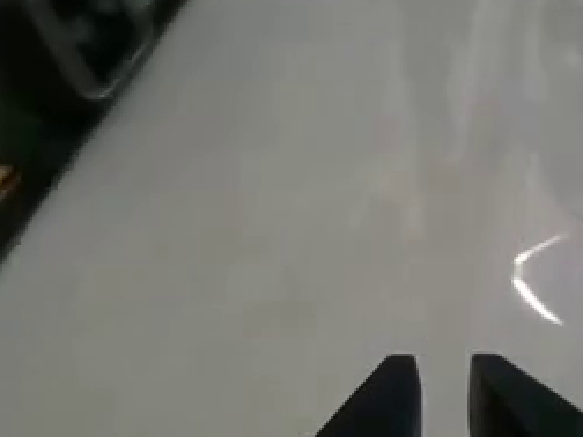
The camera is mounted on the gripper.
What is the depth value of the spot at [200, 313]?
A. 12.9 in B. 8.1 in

B.

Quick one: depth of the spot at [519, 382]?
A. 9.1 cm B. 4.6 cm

A.

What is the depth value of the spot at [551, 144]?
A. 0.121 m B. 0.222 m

B.

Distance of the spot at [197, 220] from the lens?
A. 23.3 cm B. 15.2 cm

A.

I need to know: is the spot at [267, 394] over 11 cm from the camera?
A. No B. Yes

B.

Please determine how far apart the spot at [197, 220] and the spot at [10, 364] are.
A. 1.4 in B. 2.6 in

B.

